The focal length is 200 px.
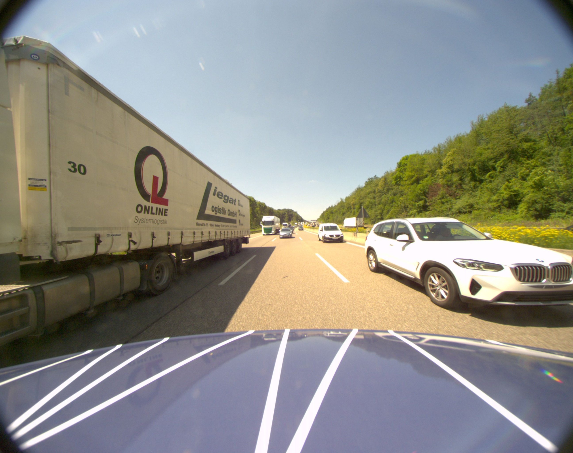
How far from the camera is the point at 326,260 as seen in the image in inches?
383

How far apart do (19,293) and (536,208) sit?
139ft

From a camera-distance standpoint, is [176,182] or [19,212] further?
[176,182]

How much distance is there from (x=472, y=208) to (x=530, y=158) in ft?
37.4

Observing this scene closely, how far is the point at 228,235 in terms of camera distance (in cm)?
1033

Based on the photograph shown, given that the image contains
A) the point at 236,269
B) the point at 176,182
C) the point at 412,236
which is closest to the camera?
the point at 176,182

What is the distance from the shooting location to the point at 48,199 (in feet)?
8.81

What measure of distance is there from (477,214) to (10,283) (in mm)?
46963

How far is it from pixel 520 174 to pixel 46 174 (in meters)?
50.4

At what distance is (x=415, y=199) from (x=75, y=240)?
65.6m

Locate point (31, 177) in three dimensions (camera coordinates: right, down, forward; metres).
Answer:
(-3.31, -0.67, 2.60)

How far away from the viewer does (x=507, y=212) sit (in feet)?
104

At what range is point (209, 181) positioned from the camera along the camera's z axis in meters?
8.06

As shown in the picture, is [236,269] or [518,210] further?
[518,210]

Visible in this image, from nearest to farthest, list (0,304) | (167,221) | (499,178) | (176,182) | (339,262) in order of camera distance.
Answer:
(0,304), (167,221), (176,182), (339,262), (499,178)

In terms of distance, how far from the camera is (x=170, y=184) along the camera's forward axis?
17.5 feet

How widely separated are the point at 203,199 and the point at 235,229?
175 inches

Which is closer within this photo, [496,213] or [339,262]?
[339,262]

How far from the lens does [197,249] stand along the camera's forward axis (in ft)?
26.4

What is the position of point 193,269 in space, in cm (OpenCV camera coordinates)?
(-406, 174, 868)

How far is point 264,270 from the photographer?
7801 mm

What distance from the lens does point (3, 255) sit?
2.21 meters

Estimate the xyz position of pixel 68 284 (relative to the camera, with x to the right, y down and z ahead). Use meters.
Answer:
(-3.37, 0.86, 3.10)
